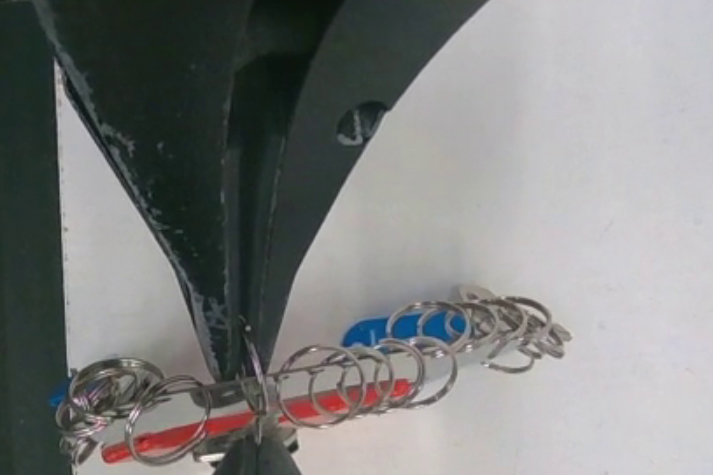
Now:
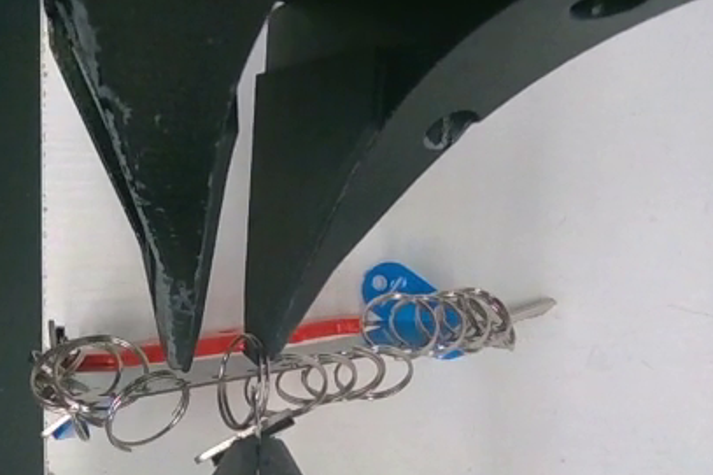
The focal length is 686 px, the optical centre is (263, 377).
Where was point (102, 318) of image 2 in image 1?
[130, 345]
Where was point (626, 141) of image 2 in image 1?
[672, 139]
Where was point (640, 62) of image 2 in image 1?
[688, 54]
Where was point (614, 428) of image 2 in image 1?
[657, 438]
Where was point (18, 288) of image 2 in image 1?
[39, 316]
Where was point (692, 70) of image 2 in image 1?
out of view
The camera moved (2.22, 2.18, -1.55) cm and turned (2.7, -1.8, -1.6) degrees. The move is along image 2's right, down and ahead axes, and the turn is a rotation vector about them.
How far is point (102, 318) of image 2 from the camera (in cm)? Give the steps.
In image 1: (130, 345)
Lens distortion: small
With the camera's turn undone = (130, 345) rotated by (-2.7, 1.8, 1.6) degrees = (153, 374)
Disparity in y = 374 - 318 = 56 px
Pixels from centre = 374 - 377 = -3 px
Depth = (focal length × move down - pixels from centre × move ahead) / disparity = (686 × 2.18 - (-3) × (-1.55)) / 56 = (1495.48 - 4.65) / 56 = 1490.83 / 56 = 26.6 cm
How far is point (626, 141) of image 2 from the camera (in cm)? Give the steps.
In image 1: (672, 139)
Lens distortion: small
With the camera's turn undone = (672, 139) rotated by (-2.7, 1.8, 1.6) degrees = (702, 182)
Disparity in x = 702 - 626 = 76 px
Pixels from centre = 702 - 263 = 439 px
Depth = (focal length × move right - pixels from centre × move ahead) / disparity = (686 × 2.22 - 439 × (-1.55)) / 76 = (1522.92 - (-680.45)) / 76 = 2203.37 / 76 = 29.0 cm
